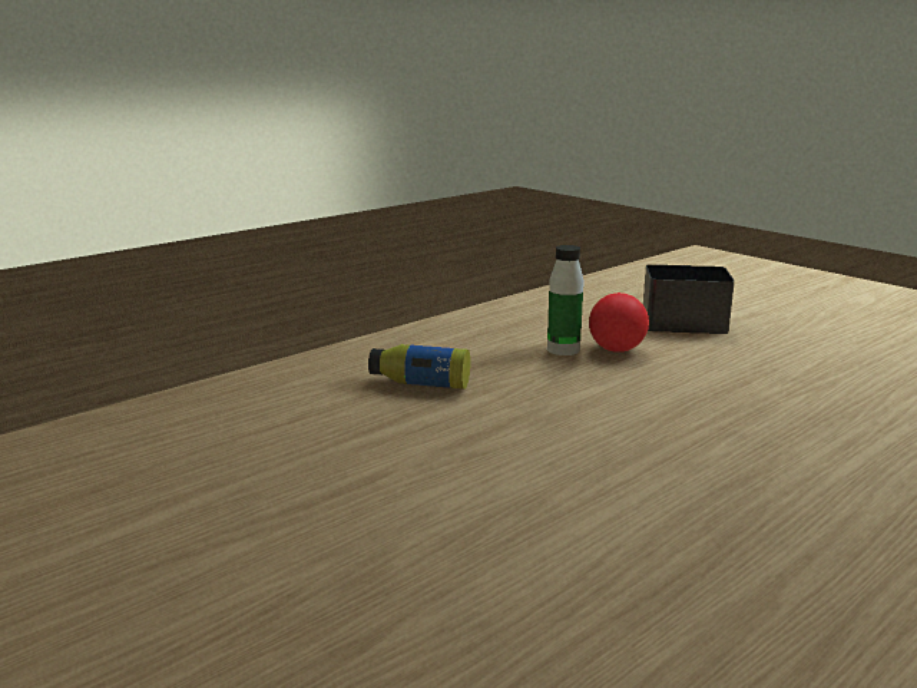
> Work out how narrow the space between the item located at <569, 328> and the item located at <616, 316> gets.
Approximately 1 cm
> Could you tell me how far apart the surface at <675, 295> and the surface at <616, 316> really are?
Approximately 14 cm
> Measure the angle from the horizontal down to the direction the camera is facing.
Approximately 20°
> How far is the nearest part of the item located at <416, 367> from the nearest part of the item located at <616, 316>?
Approximately 18 cm
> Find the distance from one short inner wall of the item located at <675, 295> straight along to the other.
Approximately 11 cm
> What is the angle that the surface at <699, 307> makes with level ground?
Approximately 90°
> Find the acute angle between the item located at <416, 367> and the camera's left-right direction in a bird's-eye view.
Approximately 13°
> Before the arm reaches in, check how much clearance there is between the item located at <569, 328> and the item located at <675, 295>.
Approximately 12 cm
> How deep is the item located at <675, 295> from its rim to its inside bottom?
Approximately 7 cm
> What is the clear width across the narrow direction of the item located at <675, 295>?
Approximately 8 cm
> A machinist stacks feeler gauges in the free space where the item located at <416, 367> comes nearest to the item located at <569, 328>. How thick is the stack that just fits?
Approximately 14 cm
